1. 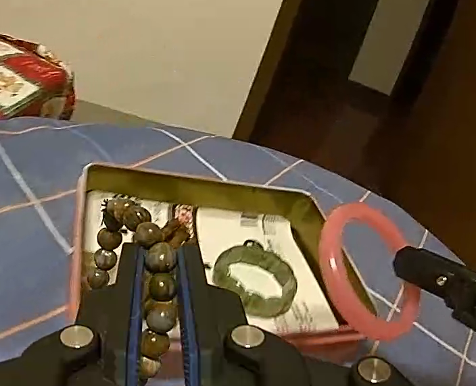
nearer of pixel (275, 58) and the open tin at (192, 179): The open tin at (192, 179).
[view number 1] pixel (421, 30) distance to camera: 2.99 metres.
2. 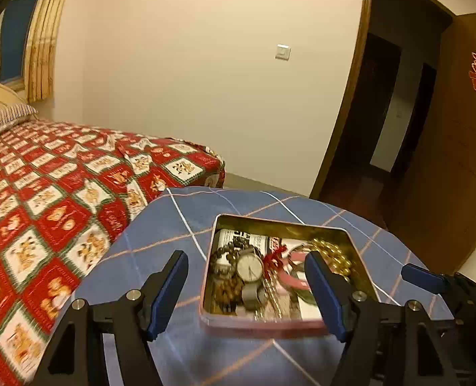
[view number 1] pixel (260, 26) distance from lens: 1.37 metres.
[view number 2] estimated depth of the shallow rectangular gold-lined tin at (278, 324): 0.15 metres.
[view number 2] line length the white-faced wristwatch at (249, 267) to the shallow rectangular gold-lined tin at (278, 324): 0.07 metres.
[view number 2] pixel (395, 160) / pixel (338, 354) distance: 3.43 metres.
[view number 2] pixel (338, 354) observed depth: 0.16 metres.
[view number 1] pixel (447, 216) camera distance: 1.45 metres.
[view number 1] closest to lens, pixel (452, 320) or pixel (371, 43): Pixel (452, 320).
